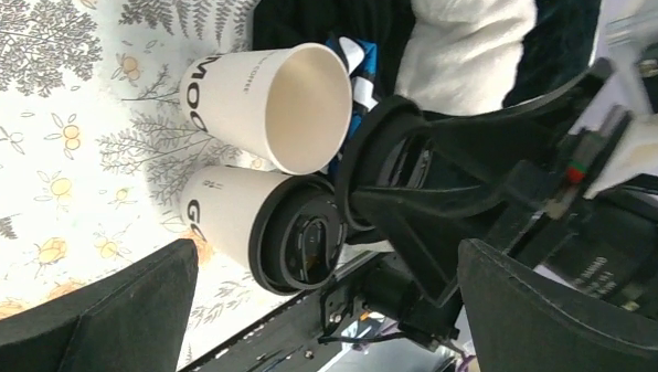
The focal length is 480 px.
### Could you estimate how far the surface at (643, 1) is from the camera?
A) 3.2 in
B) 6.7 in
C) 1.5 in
B)

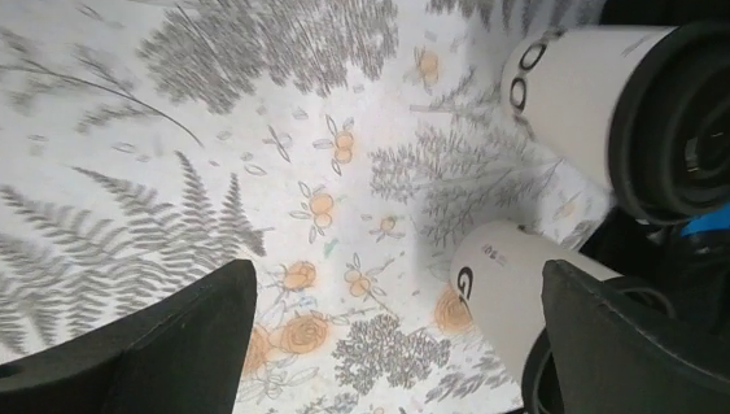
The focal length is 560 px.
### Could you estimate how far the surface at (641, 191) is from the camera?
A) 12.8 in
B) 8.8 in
B)

